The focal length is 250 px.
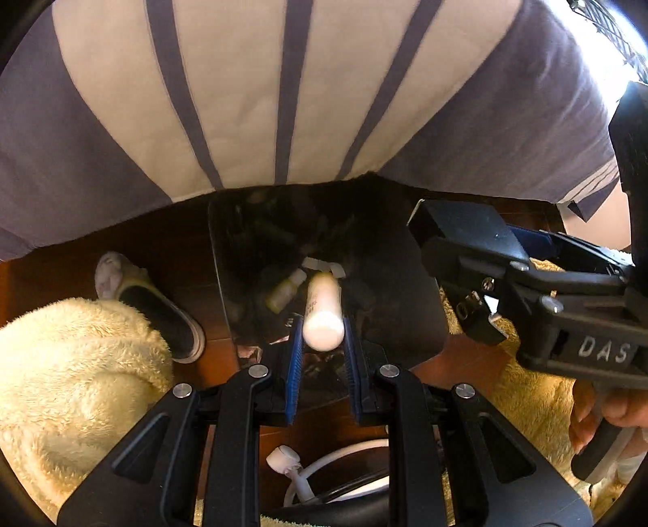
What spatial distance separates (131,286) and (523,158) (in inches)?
20.17

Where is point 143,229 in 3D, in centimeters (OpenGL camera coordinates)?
(-33.3, 5.9, -37.0)

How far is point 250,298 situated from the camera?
0.612 ft

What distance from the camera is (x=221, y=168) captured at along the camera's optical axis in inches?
6.18

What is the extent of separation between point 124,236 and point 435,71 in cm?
50.6

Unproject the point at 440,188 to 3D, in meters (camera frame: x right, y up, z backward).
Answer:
(0.127, 0.080, -0.246)

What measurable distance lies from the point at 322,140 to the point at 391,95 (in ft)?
0.180

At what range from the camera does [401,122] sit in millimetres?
140

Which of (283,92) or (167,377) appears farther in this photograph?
(167,377)

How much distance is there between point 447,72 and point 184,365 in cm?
48.1

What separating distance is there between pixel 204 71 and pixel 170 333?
0.350 m

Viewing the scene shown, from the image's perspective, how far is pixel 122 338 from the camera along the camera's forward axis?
180mm

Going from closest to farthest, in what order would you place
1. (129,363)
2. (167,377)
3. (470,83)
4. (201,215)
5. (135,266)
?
(470,83) → (129,363) → (167,377) → (135,266) → (201,215)

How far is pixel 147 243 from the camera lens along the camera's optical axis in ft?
1.205

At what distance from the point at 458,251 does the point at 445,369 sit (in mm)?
474

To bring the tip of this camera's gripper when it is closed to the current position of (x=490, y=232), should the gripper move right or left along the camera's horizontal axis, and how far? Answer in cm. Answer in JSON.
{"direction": "right", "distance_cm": 9.4}

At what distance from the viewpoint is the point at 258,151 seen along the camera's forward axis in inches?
5.85

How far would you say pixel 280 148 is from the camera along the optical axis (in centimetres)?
15.0

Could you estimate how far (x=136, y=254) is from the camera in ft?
1.169

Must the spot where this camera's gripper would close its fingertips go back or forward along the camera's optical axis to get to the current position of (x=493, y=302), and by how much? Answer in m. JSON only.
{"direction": "back", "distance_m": 0.039}

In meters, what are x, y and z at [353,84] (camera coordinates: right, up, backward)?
(0.015, 0.090, -0.104)

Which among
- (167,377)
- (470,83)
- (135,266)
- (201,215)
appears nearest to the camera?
(470,83)

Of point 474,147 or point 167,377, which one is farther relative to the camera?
point 167,377

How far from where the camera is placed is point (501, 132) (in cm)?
14.0

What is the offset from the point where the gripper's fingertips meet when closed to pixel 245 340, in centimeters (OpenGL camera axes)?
(-6.0, -2.4, -4.5)

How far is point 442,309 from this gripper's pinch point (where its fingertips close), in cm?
15.4

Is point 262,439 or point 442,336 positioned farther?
point 262,439
